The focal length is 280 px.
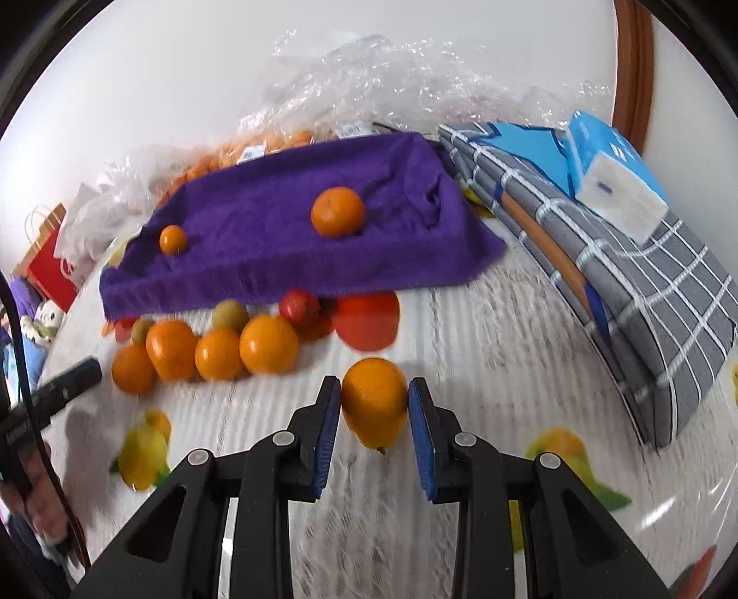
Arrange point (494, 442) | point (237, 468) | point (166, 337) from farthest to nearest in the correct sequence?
point (166, 337) > point (494, 442) > point (237, 468)

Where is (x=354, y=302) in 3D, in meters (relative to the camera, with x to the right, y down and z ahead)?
(-0.013, -0.007, 0.182)

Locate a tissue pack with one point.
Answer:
(618, 184)

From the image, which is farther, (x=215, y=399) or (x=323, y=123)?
(x=323, y=123)

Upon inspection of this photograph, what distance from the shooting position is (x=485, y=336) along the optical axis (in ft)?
0.51

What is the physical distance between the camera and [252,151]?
1.140 feet

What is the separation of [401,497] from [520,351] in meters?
0.10

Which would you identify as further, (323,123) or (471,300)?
(323,123)

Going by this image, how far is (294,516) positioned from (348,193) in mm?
212

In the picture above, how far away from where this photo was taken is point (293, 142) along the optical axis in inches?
13.07

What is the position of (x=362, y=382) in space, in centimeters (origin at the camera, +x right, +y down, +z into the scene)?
(-0.5, 2.7, 11.0)

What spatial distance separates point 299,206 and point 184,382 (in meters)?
0.19

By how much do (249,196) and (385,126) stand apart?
19.1 centimetres

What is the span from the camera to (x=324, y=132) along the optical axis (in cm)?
32.7

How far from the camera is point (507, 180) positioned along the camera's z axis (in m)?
0.18

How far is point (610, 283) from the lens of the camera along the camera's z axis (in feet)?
0.38

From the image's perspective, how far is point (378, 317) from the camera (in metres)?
0.17

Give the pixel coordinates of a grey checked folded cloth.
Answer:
(646, 286)

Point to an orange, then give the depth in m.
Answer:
(375, 401), 0.106 m

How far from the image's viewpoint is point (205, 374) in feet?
0.48
